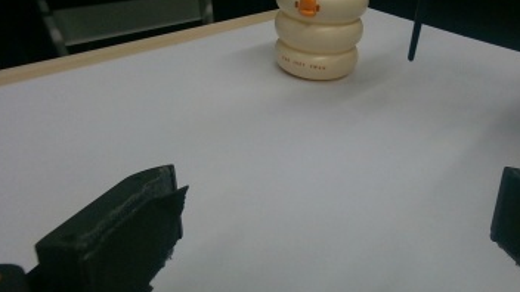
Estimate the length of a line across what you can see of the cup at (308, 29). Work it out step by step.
Actual size ≈ 9.6 cm
Edge pixels: (276, 29), (362, 29)
Size in the image = 362 - 276 = 86 px
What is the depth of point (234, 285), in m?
0.181
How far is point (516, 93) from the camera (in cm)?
39.8
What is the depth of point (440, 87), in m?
0.393
